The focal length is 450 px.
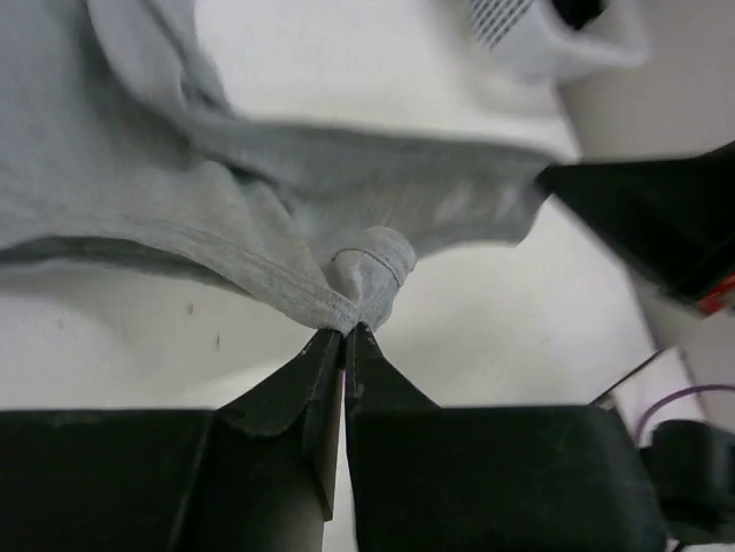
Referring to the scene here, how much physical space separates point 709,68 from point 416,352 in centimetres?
51.2

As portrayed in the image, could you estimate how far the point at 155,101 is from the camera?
28.6 cm

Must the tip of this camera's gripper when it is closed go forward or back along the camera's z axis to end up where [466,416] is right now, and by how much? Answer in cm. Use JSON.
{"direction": "back", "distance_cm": 11.6}

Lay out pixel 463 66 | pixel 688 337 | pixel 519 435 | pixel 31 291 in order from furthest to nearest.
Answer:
pixel 688 337 → pixel 463 66 → pixel 31 291 → pixel 519 435

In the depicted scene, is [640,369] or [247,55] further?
[640,369]

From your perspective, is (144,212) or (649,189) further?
(144,212)

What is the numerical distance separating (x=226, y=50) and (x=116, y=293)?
22.9 centimetres

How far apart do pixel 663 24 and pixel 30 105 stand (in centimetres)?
69.5

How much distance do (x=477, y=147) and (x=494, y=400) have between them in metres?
0.29

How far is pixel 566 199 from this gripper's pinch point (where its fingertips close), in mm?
138

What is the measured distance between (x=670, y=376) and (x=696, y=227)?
54.2 centimetres

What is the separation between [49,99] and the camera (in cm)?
26.8

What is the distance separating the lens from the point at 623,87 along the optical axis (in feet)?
2.01

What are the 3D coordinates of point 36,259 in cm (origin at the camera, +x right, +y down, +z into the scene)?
(-18.6, -1.3, 25.5)

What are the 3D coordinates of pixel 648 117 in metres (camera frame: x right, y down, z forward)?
(0.389, -0.221, 0.596)

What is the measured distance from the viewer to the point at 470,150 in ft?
0.74

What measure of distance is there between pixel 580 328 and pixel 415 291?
26.5 cm

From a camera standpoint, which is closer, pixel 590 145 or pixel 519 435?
pixel 519 435

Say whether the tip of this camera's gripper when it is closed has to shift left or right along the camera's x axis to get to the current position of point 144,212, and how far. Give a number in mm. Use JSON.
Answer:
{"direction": "left", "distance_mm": 124}

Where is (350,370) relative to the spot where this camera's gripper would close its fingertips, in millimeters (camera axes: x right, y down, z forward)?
(3, 3, -51)

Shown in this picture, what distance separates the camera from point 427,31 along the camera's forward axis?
547mm

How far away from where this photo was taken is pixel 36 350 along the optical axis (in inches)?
9.78

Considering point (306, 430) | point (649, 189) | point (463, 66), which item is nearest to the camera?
point (306, 430)

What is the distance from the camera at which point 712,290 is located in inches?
7.47

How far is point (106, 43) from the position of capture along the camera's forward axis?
0.28 m

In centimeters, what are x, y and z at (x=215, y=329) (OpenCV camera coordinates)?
(-9.8, 3.2, 30.6)

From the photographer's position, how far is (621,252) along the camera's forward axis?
0.21 metres
